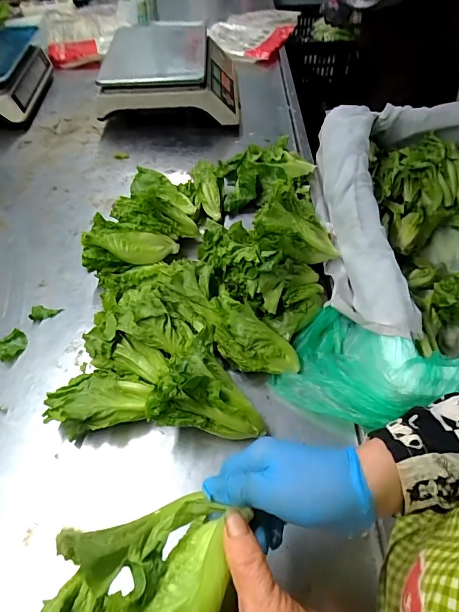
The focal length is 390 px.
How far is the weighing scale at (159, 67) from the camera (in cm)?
95.7
